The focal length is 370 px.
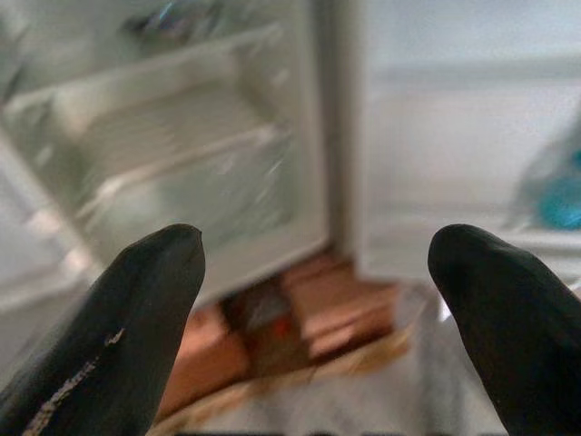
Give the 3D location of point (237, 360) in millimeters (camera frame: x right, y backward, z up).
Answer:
(-120, -805, -312)

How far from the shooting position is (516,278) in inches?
2.82

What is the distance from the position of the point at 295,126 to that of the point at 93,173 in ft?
1.118

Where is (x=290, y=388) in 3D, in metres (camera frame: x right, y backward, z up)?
(-0.006, -0.817, -0.380)

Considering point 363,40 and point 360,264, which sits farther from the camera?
point 360,264

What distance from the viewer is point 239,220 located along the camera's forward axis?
763 mm

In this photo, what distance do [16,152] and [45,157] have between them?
0.076m

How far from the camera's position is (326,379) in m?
0.818

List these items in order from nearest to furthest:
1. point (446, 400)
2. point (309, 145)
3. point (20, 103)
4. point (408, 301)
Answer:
point (20, 103) → point (309, 145) → point (446, 400) → point (408, 301)

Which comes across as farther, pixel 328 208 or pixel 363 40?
pixel 328 208

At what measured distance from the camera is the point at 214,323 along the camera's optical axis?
2.628 ft

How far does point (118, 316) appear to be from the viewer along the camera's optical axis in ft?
0.202

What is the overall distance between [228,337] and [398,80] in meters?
0.658

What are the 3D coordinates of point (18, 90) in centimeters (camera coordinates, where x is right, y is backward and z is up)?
(-35.1, -47.2, 16.3)

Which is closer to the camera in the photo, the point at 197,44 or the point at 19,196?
the point at 19,196

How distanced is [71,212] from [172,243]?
0.567m

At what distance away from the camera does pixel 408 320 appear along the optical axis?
897 mm

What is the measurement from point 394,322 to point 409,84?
0.593 meters

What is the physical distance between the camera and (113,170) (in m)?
0.591

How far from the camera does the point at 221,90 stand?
0.754 meters

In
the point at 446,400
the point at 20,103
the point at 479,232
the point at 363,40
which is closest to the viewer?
the point at 479,232

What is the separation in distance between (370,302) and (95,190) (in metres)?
0.545

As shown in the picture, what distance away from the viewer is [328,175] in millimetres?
624
